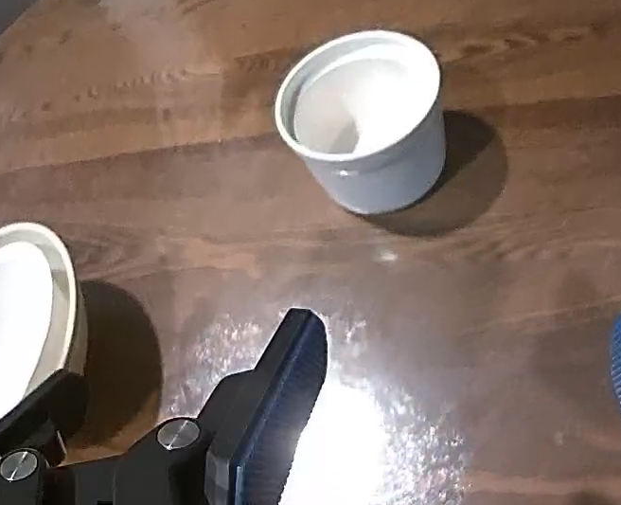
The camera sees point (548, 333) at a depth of 24.8 cm.
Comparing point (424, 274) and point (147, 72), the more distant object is point (147, 72).
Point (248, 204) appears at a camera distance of 34.7 cm.
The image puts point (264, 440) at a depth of 9.2 cm.
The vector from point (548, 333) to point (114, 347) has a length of 24.0 cm.
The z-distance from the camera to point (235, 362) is 29.9 cm.
